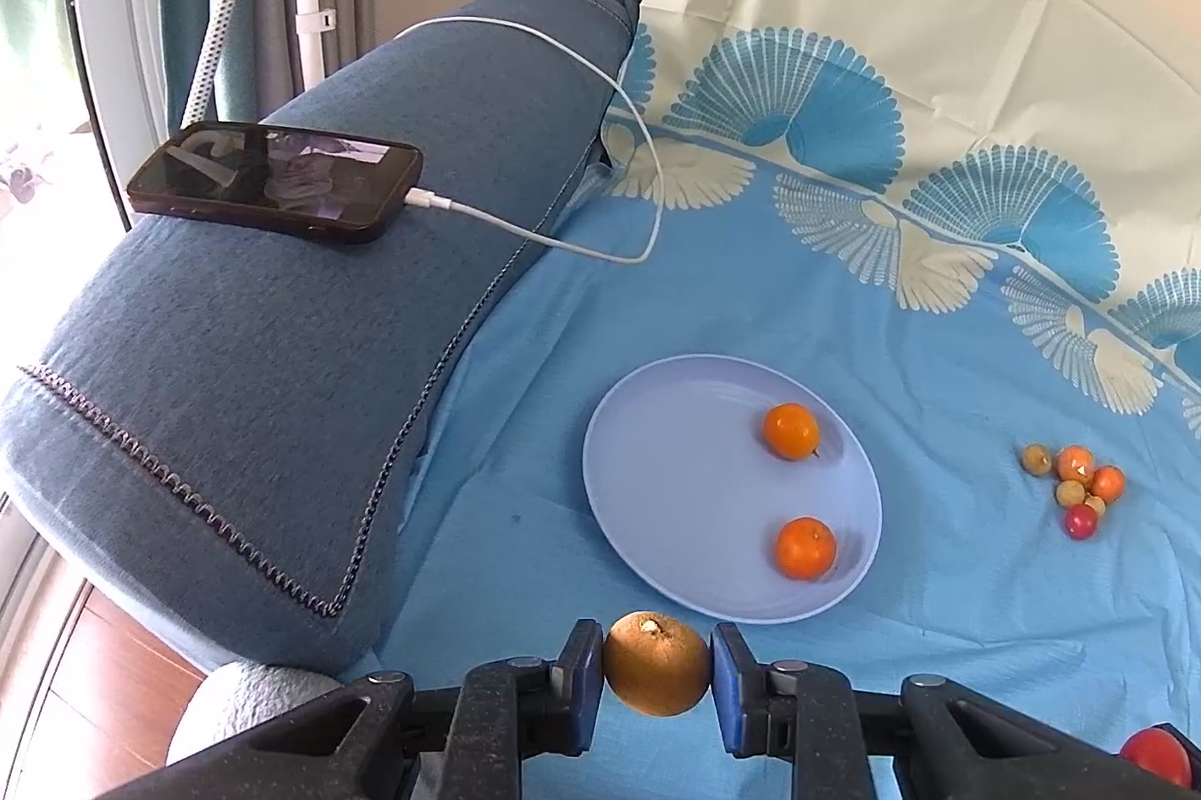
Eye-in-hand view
Q1. In a depth image where larger numbers mean farther from the camera, which would have the larger value, the red fruit at <1150, 748> or the phone?
A1. the phone

Q2. If a background remover erased everything farther away than the nearer of the phone and the red fruit at <1150, 748>, would the phone survive?
A2. no

Q3. If y counts upward from the bottom of the image, does min(y of the yellow-green fruit at <656, 660>, y of the phone) equal the y of the yellow-green fruit at <656, 660>?
A3. yes

Q4. Going sideways from the right border of the picture to the phone, would the path cross the yellow-green fruit at <656, 660>'s horizontal position?
A4. yes

Q5. If the yellow-green fruit at <656, 660> and the phone traded places in a tray, with the yellow-green fruit at <656, 660> moving to where the phone is, which way in the image would the yellow-green fruit at <656, 660> move, right or left?
A5. left

